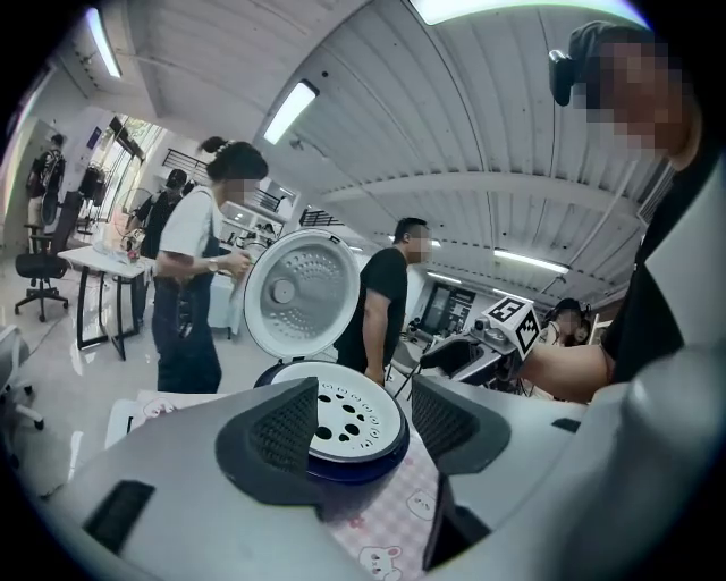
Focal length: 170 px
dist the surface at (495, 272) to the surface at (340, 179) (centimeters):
394
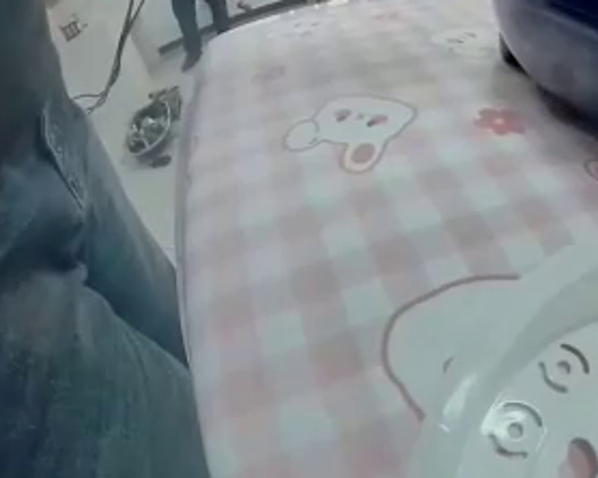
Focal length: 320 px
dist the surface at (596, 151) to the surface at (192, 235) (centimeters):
26
